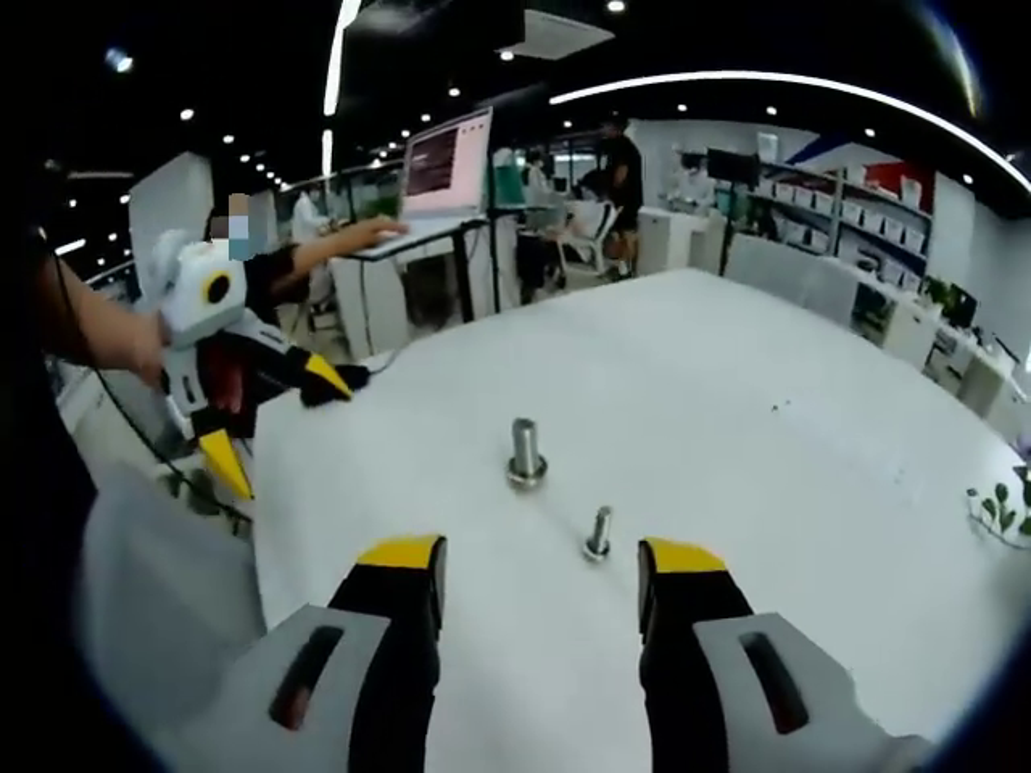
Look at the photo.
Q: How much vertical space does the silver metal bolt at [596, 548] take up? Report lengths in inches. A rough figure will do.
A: ~2 inches
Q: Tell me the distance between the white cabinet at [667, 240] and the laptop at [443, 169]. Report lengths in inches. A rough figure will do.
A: ~95 inches
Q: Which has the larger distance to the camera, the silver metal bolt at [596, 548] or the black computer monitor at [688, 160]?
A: The black computer monitor
